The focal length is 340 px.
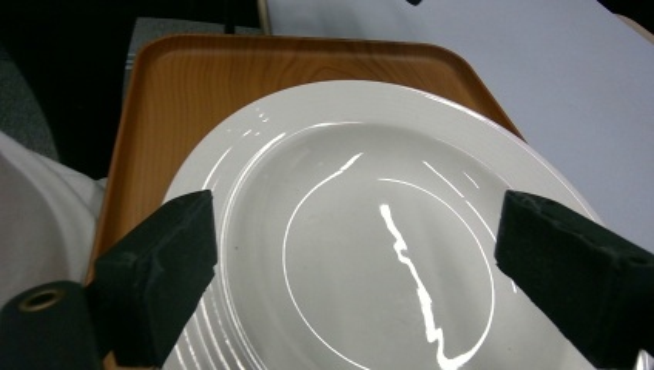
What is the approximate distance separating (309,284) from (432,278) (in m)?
0.065

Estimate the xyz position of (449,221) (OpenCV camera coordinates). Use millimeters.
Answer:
(73, 22, 200)

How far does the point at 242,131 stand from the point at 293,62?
12.1 centimetres

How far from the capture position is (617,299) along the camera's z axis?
6.2 centimetres

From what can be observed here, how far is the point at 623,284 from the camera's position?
0.060 m

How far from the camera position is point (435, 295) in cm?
17.0

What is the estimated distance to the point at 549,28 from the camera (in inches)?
16.36

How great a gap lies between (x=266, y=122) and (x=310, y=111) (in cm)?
2.7

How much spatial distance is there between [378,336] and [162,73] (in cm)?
22.1

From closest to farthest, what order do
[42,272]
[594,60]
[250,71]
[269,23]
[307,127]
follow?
[42,272]
[307,127]
[250,71]
[269,23]
[594,60]

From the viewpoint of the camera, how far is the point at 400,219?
19.5 cm

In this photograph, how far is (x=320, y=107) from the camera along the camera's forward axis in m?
0.195

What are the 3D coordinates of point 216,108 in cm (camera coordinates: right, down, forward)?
(-7.4, -5.1, 22.5)

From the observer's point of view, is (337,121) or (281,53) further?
(281,53)

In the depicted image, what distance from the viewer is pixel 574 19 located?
1.466ft

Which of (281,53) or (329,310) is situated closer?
(329,310)

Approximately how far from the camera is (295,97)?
19.4cm

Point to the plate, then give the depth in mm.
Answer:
(355, 224), 188 mm
